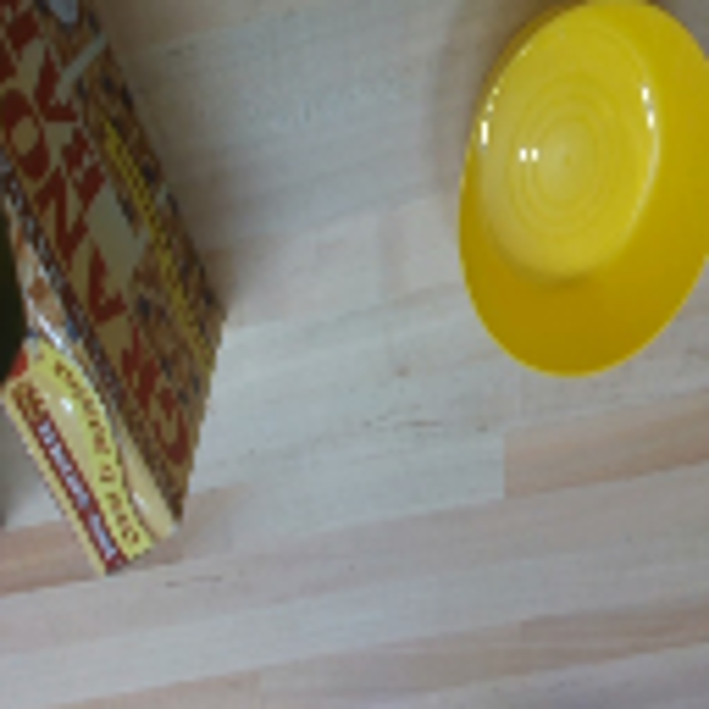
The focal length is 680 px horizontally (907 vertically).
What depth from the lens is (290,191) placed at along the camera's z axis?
337 mm

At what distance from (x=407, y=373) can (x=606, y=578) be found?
0.166m

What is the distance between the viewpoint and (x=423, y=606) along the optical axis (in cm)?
43.3

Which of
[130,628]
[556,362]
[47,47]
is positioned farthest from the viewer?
[130,628]

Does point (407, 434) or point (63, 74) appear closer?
point (63, 74)

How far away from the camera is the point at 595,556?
1.371 feet

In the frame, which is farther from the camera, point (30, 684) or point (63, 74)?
point (30, 684)

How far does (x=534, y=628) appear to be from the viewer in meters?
0.439

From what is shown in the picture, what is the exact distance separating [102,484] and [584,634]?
320mm

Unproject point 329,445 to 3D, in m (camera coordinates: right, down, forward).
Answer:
(-0.015, 0.040, 0.391)

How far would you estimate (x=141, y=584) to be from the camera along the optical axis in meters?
0.426

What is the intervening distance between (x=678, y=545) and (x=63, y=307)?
1.180ft

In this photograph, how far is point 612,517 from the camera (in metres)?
0.408

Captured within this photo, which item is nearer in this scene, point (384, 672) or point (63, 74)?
point (63, 74)

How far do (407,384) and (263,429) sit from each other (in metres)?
0.084

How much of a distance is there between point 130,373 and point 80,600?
0.743 feet

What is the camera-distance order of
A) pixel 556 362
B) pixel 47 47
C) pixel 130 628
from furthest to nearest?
pixel 130 628 > pixel 556 362 > pixel 47 47

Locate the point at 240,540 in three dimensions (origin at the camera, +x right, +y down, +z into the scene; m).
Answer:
(-0.069, 0.085, 0.415)

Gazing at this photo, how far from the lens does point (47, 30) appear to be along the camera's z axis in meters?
0.259

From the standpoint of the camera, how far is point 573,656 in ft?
1.466

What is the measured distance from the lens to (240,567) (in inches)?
16.63

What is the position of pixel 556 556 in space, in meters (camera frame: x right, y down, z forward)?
(0.122, 0.093, 0.419)

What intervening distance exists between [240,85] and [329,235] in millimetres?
68
